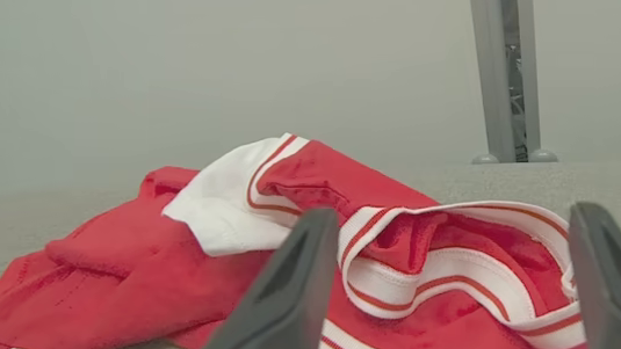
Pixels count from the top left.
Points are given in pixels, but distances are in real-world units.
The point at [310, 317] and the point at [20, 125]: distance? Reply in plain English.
Straight-line distance, the point at [310, 317] to the point at [20, 125]: 99.5 centimetres.
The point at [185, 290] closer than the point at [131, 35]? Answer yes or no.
Yes.
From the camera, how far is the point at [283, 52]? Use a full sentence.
The image puts the point at [283, 52] at a depth of 76.0 centimetres.
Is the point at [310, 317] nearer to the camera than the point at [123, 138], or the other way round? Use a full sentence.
Between the point at [123, 138] and the point at [310, 317], the one closer to the camera is the point at [310, 317].
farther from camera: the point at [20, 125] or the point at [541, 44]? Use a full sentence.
Between the point at [20, 125] and the point at [541, 44], the one lying at greater depth is the point at [20, 125].
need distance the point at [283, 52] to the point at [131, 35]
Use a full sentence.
distance from the point at [283, 52] to the point at [131, 35] is roughly 21.2 centimetres
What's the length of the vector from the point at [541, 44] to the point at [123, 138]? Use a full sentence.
distance from the point at [541, 44] to the point at [123, 138] is roughly 61.4 centimetres
